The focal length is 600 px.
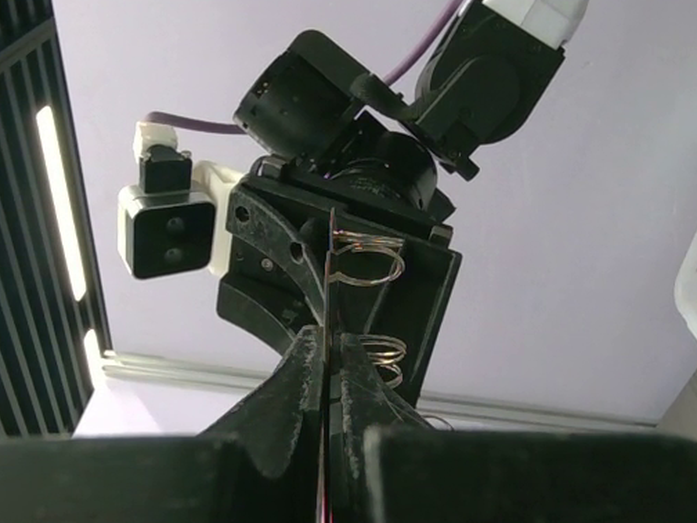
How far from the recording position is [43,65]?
270.8 centimetres

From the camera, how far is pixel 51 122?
9.268 feet

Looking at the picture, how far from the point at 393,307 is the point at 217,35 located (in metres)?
0.561

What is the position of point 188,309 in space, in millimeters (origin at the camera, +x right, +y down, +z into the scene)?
(-252, 75, 936)

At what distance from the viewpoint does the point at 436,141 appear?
0.317 metres

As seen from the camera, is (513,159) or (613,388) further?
(613,388)

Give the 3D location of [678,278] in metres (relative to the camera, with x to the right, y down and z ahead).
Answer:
(0.437, 0.023, 0.796)

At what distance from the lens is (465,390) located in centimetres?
101.5

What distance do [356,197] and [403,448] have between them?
22.9cm

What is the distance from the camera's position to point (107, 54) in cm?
71.1

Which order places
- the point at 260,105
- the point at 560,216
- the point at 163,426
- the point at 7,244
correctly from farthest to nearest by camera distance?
the point at 7,244, the point at 163,426, the point at 560,216, the point at 260,105

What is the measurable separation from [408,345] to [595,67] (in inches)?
23.27

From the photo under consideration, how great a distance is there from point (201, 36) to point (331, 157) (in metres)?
0.451

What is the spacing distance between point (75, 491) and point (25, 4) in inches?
120.79

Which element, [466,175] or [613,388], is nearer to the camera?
[466,175]

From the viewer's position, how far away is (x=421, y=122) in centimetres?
31.4

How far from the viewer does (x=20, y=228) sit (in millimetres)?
2720

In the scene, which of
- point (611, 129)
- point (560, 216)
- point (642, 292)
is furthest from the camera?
point (642, 292)

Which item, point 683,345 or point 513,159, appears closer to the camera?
point 513,159

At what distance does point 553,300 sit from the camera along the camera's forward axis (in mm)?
891

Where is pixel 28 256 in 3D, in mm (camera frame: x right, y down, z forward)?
(-1533, -23, 2813)

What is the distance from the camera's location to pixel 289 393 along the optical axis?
0.098m

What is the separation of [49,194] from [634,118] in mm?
2835
